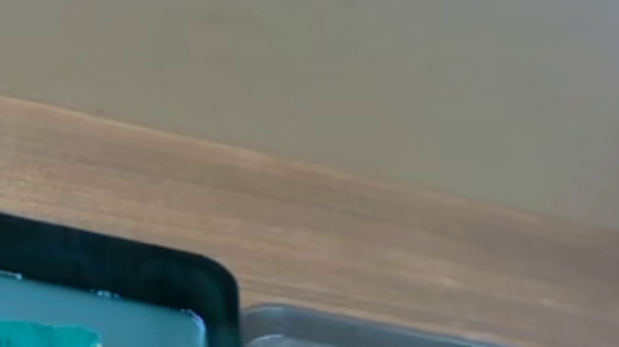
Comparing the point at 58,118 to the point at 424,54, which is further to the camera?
the point at 424,54

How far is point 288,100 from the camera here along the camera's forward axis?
624mm

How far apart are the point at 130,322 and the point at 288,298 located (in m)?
0.118

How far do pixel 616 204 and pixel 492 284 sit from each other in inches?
10.42

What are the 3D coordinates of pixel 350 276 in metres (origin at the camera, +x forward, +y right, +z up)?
(0.488, 0.028, -0.076)

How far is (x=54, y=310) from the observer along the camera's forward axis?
0.340 metres

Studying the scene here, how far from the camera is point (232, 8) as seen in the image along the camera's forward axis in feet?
1.884

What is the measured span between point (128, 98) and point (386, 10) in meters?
0.245

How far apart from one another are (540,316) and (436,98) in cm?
22.4

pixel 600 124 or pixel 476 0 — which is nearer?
pixel 476 0

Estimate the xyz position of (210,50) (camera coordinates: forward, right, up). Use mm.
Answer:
(588, -91, 111)

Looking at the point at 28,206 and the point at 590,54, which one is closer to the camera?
the point at 28,206

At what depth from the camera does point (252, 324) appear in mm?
382

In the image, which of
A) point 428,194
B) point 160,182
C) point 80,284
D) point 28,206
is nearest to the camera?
point 80,284

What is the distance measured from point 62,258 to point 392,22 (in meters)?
0.377

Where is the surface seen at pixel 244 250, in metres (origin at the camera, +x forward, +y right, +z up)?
(0.470, -0.048, -0.056)

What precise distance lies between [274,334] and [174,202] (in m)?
0.156

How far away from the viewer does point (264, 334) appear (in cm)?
38.7

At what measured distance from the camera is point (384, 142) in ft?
2.172

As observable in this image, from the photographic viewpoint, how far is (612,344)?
526mm

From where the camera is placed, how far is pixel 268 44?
1.952 ft

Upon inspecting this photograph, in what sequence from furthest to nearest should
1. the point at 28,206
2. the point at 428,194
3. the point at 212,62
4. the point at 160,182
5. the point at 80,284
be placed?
the point at 428,194
the point at 212,62
the point at 160,182
the point at 28,206
the point at 80,284

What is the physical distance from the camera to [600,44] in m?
0.649
